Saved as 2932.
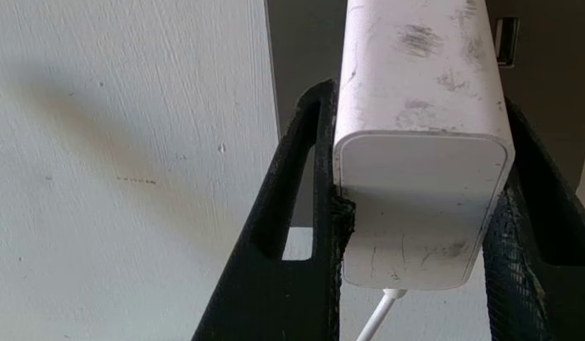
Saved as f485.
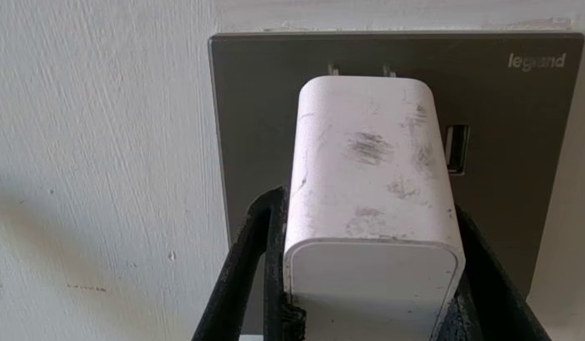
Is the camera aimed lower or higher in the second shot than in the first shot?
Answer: Higher
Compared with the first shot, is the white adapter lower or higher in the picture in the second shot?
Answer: Lower
